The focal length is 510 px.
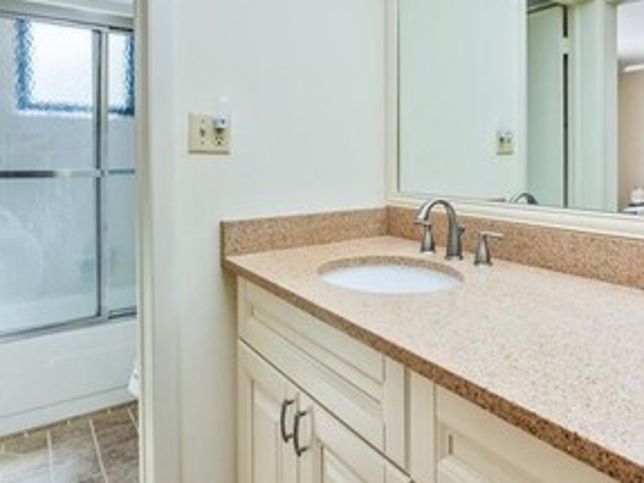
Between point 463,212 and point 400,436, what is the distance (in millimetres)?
759

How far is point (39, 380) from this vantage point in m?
2.51

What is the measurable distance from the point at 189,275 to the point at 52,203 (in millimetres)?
1880

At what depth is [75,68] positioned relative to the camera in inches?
111

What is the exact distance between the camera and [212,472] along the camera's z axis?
1.52 meters

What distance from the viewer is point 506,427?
649 mm

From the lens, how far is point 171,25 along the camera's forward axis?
4.16ft

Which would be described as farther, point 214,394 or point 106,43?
point 106,43

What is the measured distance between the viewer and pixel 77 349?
2599mm

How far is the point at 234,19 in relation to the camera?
136cm

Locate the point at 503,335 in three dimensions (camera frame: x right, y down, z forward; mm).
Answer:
(292, 141, 795)

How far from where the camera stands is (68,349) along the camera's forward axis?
2.58 metres

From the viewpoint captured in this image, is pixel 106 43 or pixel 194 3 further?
pixel 106 43

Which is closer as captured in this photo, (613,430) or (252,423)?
(613,430)

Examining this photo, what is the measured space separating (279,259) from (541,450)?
2.93 feet

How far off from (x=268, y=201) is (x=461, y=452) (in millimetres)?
925

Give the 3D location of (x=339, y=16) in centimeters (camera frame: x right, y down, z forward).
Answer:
(6, -72, 152)

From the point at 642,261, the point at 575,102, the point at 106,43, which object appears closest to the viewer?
the point at 642,261

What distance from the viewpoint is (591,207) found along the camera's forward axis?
3.76ft

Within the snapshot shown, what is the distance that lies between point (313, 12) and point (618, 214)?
1031 millimetres

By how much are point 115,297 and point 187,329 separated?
1698mm

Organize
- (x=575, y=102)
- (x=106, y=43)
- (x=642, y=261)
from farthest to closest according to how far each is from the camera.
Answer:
(x=106, y=43) > (x=575, y=102) > (x=642, y=261)

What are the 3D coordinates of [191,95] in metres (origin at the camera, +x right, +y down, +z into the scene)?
(-0.33, -0.39, 1.34)
